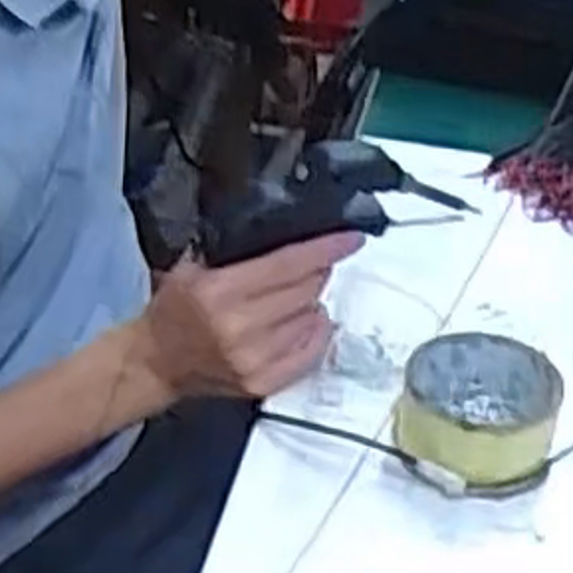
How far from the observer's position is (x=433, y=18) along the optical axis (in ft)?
3.59

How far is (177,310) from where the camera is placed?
728 mm

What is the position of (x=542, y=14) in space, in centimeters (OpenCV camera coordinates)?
(21.6, -23.0, 107.1)

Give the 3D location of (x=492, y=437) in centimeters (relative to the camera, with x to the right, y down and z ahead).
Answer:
(10.5, 7.7, 64.9)

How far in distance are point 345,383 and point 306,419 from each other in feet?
0.12

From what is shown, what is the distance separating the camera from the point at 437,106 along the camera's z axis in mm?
1146

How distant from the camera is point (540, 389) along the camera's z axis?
69.8cm

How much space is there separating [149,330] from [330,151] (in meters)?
0.15

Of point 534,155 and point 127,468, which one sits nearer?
point 127,468

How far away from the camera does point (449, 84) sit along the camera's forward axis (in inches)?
44.43

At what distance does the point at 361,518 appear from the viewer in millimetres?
670

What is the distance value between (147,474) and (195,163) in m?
1.01

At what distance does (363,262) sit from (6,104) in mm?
273

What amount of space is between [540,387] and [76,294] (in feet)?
1.17

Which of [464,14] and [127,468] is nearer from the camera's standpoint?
[127,468]

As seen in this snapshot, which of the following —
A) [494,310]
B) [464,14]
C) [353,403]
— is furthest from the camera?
[464,14]

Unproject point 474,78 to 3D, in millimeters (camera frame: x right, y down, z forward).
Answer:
(165, -182, 1110)

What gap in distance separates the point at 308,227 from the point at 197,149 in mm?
1127

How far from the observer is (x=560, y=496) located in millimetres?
668

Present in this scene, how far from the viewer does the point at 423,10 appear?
1.09 meters

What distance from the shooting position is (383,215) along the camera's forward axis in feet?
2.44

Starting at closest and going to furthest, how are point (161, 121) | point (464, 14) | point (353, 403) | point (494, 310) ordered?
point (353, 403), point (494, 310), point (464, 14), point (161, 121)

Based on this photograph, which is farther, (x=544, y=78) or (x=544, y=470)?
(x=544, y=78)
